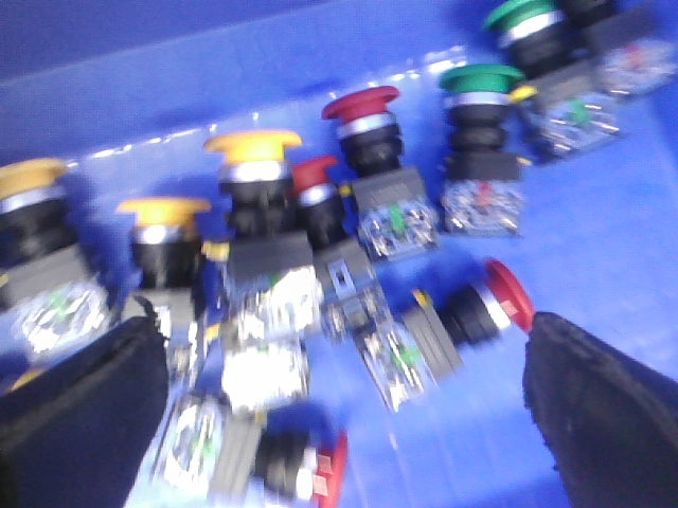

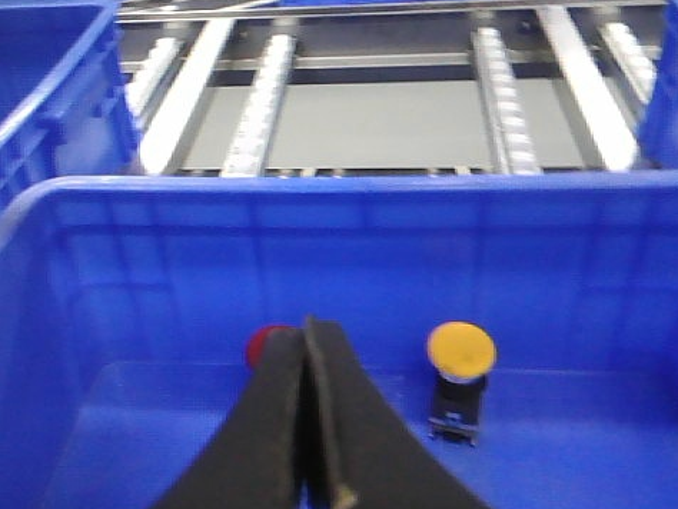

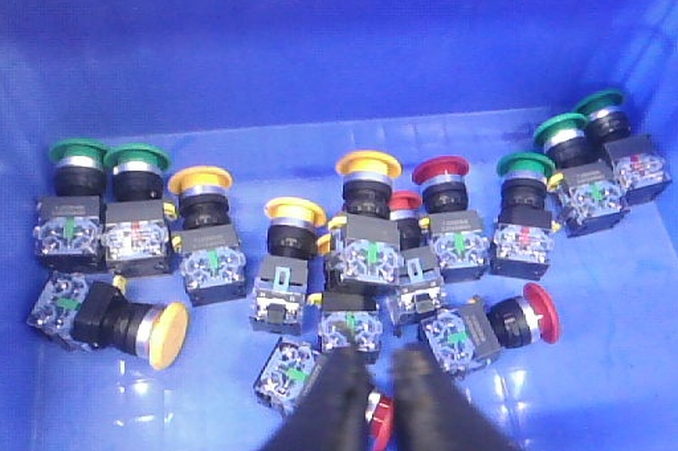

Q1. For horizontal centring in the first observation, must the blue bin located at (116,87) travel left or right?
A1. right

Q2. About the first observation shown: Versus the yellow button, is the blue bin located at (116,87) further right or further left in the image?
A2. left

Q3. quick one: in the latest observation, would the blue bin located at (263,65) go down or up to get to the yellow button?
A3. down

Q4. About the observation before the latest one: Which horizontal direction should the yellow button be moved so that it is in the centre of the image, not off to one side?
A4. left

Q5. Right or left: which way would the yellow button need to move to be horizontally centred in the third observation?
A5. right

